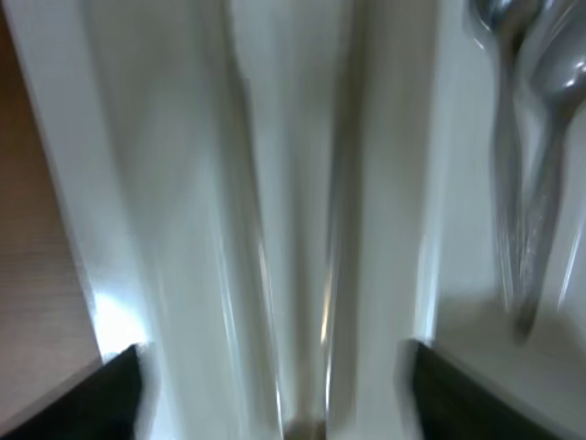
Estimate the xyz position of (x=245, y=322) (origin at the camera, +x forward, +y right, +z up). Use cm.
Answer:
(16.7, -2.0, -4.3)

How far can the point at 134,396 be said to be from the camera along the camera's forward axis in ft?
0.292

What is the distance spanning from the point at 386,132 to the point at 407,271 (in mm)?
55

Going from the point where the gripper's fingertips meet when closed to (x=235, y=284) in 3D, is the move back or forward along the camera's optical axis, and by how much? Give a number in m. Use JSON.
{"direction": "forward", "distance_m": 0.066}

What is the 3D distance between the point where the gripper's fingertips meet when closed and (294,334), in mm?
76

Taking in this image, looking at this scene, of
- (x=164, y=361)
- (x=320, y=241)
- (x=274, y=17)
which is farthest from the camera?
(x=164, y=361)

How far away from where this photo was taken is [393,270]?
157 mm

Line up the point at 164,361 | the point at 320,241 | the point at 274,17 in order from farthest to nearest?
1. the point at 164,361
2. the point at 320,241
3. the point at 274,17

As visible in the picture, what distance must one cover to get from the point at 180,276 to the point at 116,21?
9.4 cm

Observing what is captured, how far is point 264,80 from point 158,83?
36mm

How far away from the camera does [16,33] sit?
0.127m

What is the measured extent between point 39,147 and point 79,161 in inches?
0.61

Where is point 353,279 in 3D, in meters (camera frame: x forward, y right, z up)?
(0.159, 0.024, -0.024)

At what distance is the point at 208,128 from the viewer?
0.137m

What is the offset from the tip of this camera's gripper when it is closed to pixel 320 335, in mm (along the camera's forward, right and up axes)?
(74, 16, -15)

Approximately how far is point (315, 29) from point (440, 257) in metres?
0.094

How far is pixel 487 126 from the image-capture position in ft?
0.445

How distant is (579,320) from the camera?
15.4 centimetres

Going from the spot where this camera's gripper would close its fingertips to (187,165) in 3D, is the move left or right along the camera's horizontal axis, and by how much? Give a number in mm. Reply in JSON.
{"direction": "left", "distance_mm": 34}

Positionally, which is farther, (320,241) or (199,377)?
(199,377)

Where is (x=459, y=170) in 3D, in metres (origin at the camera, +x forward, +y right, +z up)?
(0.142, 0.059, 0.017)

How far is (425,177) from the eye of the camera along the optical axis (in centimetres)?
14.2

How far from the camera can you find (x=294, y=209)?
0.486ft

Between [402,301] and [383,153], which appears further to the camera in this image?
[402,301]

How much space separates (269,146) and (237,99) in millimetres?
19

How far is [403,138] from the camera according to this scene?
0.451 ft

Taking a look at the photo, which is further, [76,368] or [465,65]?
[76,368]
